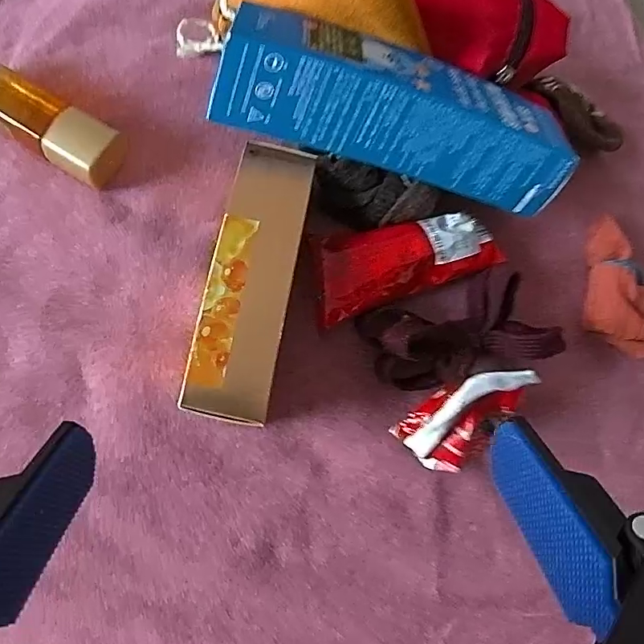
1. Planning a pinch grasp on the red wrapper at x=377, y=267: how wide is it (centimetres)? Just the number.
3
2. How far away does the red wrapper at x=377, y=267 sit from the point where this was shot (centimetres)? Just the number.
23
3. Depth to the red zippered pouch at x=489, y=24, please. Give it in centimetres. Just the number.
22
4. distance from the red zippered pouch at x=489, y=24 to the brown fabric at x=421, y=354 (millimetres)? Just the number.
176
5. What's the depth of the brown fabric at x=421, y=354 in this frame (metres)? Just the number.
0.22
